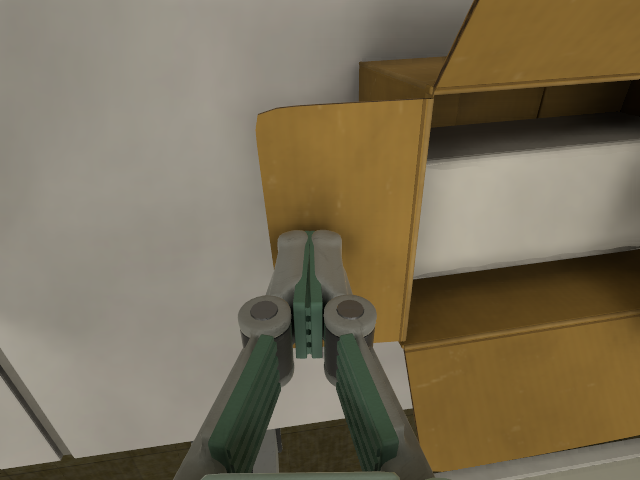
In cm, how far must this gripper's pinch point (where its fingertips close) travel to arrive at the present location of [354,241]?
2.9

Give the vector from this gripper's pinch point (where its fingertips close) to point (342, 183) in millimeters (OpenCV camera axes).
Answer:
(13, -36, 4)

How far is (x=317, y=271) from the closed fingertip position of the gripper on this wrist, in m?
0.020

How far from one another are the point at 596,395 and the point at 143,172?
0.957ft

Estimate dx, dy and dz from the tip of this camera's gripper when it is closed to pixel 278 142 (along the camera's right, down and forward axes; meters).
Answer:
(-0.011, -0.049, -0.005)

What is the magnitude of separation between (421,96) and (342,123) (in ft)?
0.101

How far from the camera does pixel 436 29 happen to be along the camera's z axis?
0.206m

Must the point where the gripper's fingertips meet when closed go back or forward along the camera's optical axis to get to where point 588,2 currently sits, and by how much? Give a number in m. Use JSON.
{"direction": "back", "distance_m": 0.040}

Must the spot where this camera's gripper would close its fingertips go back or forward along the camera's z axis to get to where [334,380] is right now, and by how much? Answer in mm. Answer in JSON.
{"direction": "back", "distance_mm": 29}

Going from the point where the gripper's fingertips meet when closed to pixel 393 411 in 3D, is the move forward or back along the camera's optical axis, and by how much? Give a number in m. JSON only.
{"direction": "back", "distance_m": 0.061}

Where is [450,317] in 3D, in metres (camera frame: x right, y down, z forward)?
(0.075, 0.045, 0.204)

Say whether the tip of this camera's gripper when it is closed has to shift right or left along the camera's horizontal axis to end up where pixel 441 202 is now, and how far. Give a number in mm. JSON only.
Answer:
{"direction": "right", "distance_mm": 68}

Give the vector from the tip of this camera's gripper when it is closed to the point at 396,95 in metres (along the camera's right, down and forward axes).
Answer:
(0.037, -0.076, 0.018)

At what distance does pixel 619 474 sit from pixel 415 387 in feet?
9.564

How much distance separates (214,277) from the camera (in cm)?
27.0

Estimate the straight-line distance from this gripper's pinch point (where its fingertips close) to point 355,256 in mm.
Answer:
31

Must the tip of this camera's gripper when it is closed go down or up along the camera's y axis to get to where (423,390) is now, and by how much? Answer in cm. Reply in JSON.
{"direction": "down", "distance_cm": 6.5}

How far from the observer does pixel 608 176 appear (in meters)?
0.195

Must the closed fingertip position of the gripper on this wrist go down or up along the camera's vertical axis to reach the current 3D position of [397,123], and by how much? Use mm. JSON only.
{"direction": "up", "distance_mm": 56}

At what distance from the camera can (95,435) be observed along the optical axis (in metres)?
0.342
